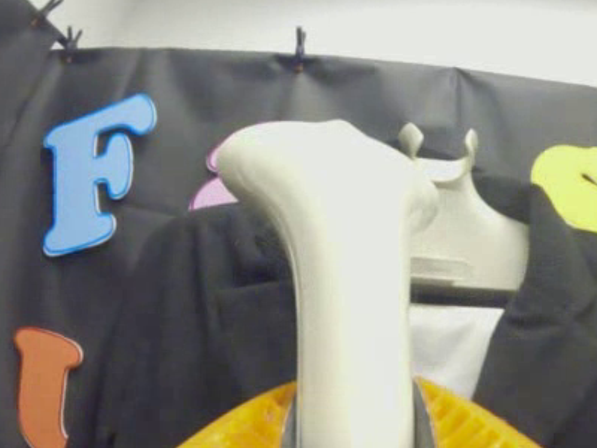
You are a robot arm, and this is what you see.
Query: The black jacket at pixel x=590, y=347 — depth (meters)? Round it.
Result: Roughly 0.23 meters from the viewpoint.
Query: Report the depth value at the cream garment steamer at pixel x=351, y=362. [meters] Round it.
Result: Maybe 0.12 meters.
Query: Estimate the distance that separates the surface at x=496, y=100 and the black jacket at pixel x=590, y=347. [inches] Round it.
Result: Approximately 31 inches.
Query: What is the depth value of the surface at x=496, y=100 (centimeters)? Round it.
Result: Roughly 89 centimeters from the viewpoint.
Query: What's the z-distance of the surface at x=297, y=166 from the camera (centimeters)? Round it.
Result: Roughly 15 centimeters.
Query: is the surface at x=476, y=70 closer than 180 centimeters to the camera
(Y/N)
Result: Y
